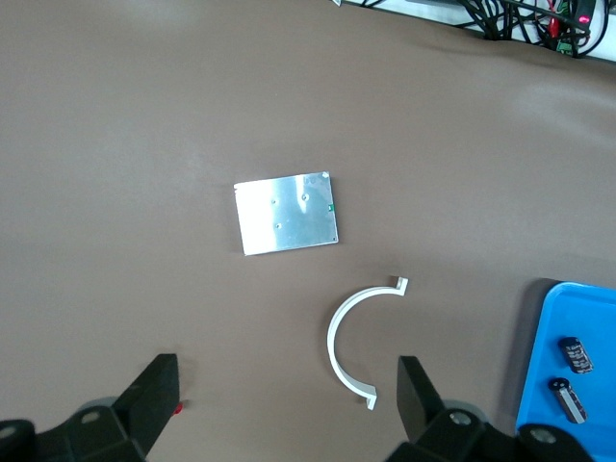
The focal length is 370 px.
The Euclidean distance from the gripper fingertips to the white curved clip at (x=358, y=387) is 16.6 inches.
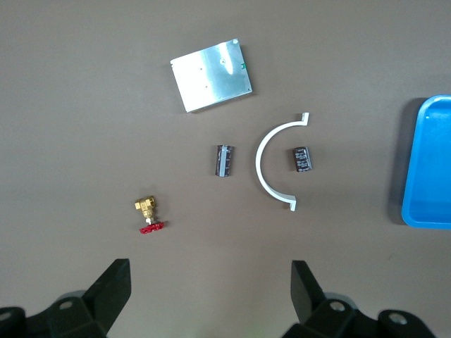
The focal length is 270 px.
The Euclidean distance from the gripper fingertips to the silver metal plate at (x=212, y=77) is 16.4 inches.
